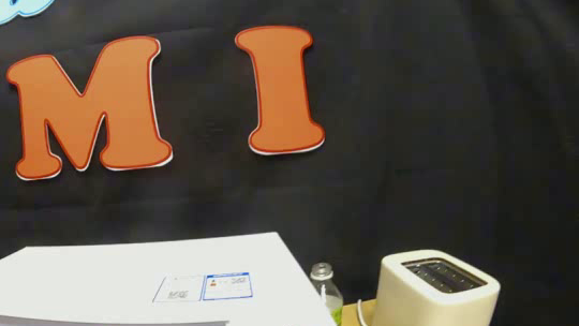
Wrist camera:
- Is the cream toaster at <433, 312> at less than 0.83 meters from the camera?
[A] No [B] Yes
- [B]
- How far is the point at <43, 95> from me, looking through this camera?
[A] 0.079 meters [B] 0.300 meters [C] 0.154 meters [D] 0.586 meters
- [D]
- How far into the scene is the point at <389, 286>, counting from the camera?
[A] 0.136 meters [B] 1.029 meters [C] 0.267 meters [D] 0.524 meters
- [D]
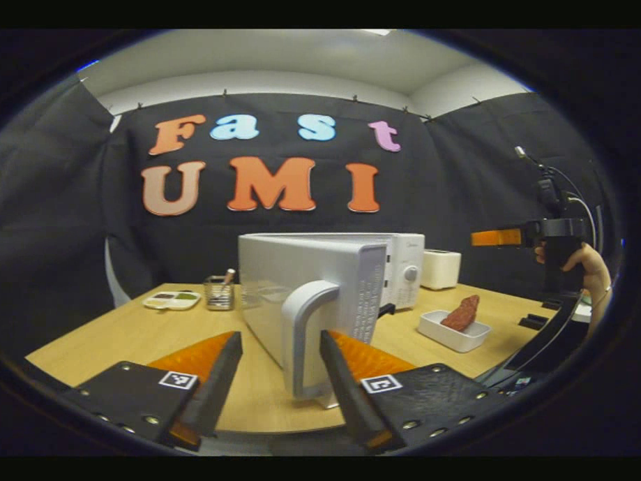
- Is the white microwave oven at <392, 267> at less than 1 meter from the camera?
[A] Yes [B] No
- [A]
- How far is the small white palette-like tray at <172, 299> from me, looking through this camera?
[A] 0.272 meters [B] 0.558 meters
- [B]
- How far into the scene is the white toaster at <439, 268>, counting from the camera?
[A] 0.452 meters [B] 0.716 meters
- [B]
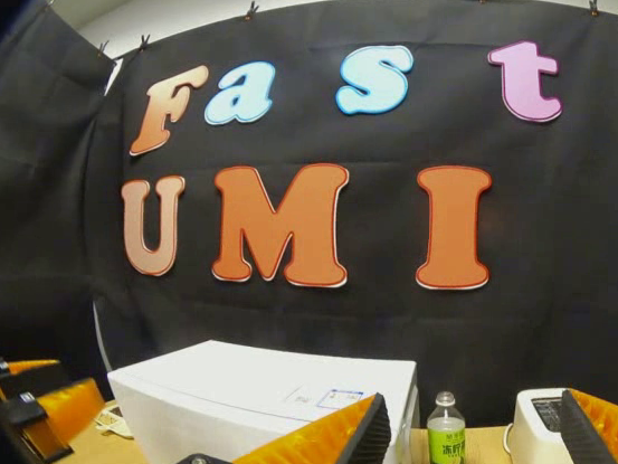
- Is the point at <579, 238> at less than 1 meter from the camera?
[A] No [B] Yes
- [B]
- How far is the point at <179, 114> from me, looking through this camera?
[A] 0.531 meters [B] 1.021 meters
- [B]
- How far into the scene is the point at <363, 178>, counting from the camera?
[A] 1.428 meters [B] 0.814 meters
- [B]
